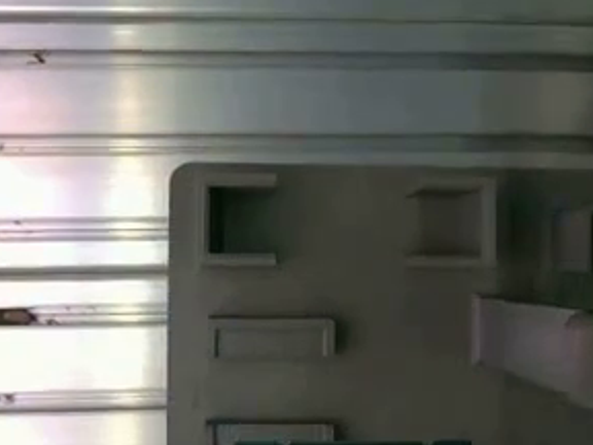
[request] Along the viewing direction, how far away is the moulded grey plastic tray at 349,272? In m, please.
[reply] About 0.379 metres
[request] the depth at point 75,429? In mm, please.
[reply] About 374 millimetres
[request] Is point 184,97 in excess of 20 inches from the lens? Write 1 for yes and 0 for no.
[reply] 0
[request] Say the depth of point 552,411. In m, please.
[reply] About 0.384 metres
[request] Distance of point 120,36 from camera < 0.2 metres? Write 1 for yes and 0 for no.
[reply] 0
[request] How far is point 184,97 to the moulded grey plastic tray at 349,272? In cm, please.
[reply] About 11.2 centimetres
